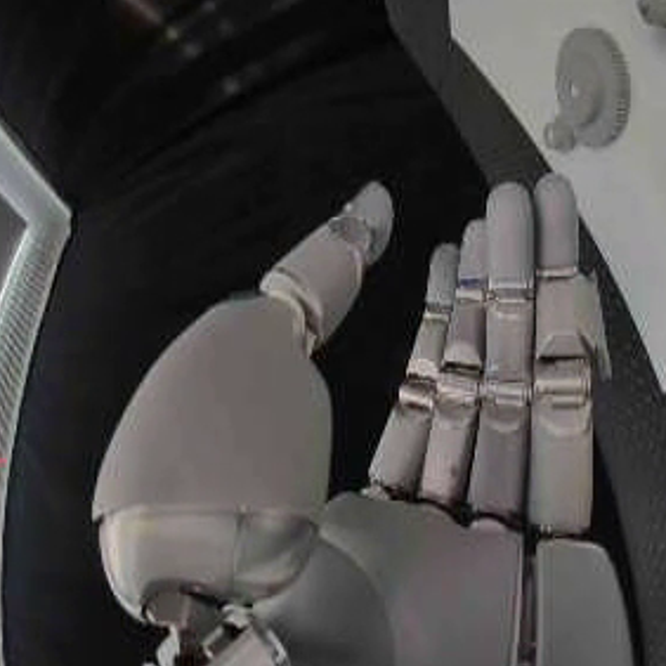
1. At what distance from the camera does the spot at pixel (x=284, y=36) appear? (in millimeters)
1031 millimeters.
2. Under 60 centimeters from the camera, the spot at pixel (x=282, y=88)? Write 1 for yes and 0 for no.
0
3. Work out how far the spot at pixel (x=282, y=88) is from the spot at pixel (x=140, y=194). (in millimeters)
734 millimeters.
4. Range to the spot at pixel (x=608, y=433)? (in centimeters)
21.9 centimeters.
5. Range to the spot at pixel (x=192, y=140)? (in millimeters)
1285 millimeters.
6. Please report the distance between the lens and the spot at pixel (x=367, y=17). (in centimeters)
100.3 centimeters.
